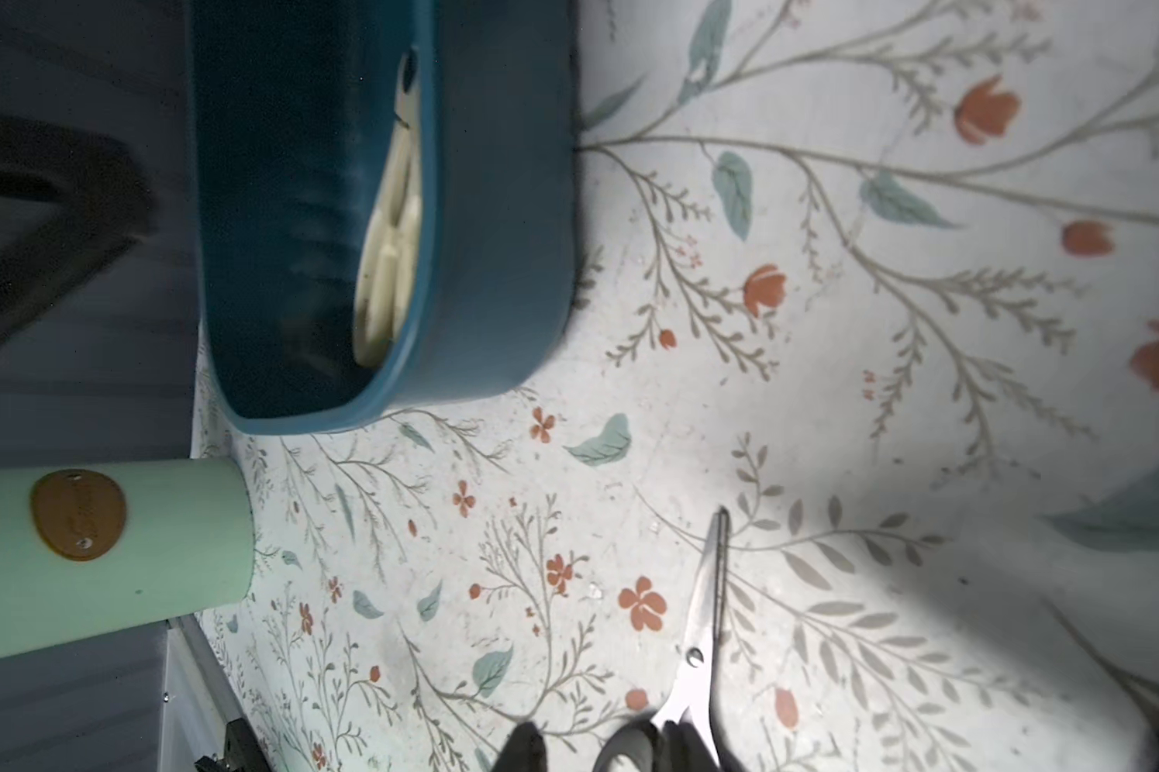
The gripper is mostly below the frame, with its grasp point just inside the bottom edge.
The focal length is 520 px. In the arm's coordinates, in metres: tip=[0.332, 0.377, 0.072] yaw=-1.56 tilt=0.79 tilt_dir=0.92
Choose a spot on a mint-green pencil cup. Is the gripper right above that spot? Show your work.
Mint-green pencil cup: pixel (29, 556)
Where the gripper would land: (749, 649)
Offset right in the picture ≈ -0.363 m
Offset up in the picture ≈ -0.007 m (measured parallel to the ground, though from here the point appears above the landing spot)
Picture right, in the arm's axes = (cos(yaw), sin(yaw)) = (cos(-1.56), sin(-1.56)) = (0.011, -1.000)
Picture up, in the arm's axes = (-sin(yaw), cos(yaw)) = (1.000, 0.011)
Move = offset right × picture right + offset up × picture up = -0.363 × (0.011, -1.000) + (-0.007) × (1.000, 0.011) = (-0.011, 0.363) m
Goal = tip + move = (0.332, 0.377) + (-0.011, 0.363) = (0.321, 0.740) m
Distance to move = √((-0.011)² + 0.363²) = 0.363 m
Lined up (within 0.02 m)? 0.363 ≥ 0.02, so no
